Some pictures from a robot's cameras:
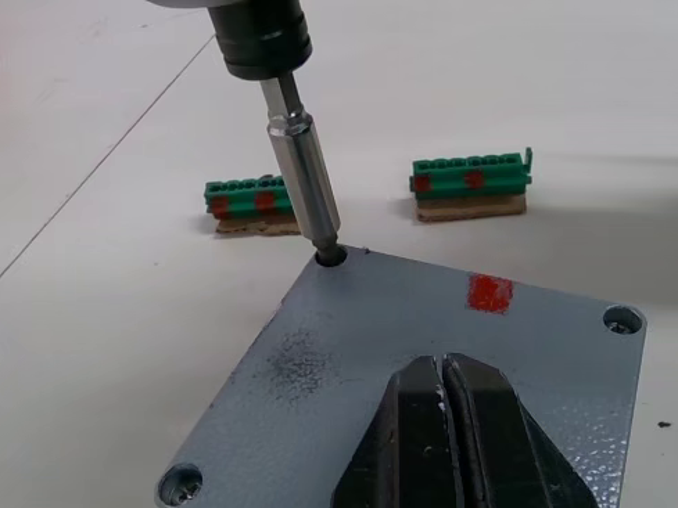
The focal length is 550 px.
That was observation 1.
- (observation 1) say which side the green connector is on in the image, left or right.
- Right
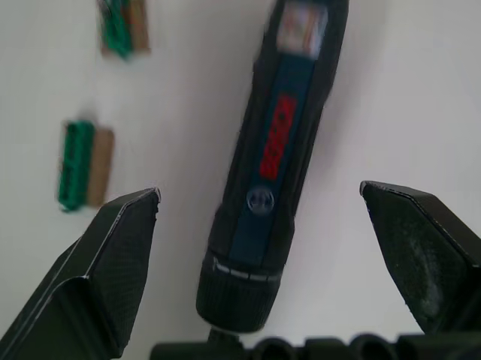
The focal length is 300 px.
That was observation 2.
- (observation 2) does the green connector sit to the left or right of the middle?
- Left
